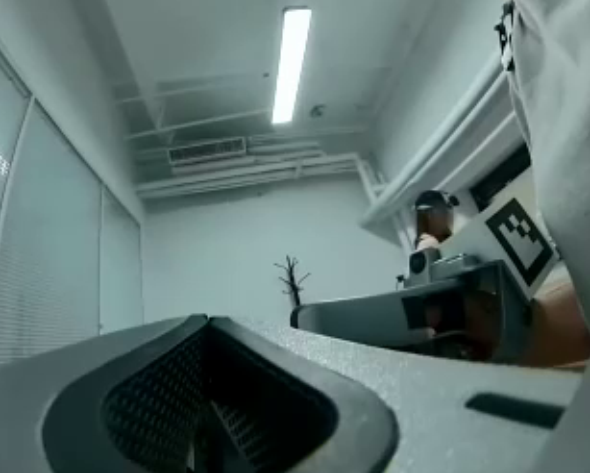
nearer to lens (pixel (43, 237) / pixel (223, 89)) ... Pixel (43, 237).
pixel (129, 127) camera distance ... 10.0 ft.
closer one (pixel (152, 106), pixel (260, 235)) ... Pixel (152, 106).
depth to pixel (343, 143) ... 13.4 ft.
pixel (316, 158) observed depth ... 12.4 ft.
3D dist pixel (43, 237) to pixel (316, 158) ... 10.6 ft.
